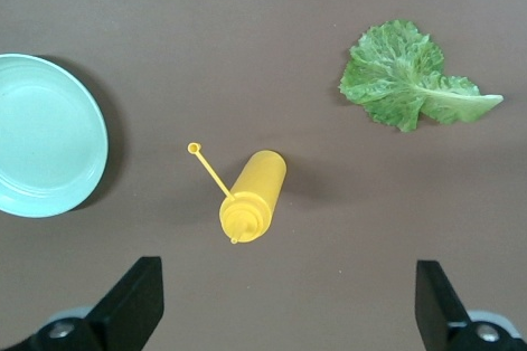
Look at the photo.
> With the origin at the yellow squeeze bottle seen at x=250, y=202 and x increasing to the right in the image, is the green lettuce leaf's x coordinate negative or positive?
positive
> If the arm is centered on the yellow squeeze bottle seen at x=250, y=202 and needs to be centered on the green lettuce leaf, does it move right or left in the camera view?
right
